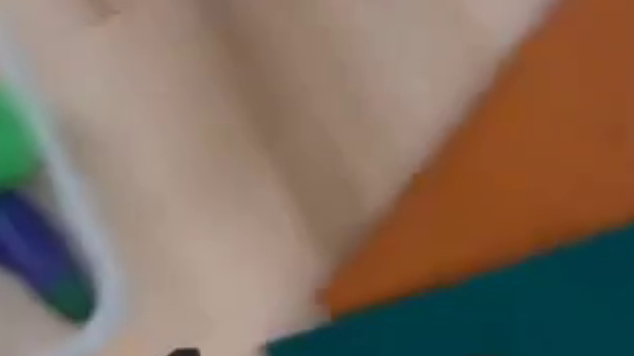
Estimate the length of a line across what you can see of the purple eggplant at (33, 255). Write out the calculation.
Physical size: about 2.7 cm
Edge pixels: (17, 278), (54, 226)
Size in the image = sqrt((54 - 17)^2 + (278 - 226)^2) = 64 px
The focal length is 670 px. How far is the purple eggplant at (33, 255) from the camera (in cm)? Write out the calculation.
Depth = focal length * physical size / size in the image = 670 * 2.7 / 64 = 28.3 cm
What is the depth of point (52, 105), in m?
0.339
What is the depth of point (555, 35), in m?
0.295
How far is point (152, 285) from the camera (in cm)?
31.1
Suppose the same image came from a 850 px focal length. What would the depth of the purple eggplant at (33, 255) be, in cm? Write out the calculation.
Depth = focal length * physical size / size in the image = 850 * 2.7 / 64 = 35.9 cm
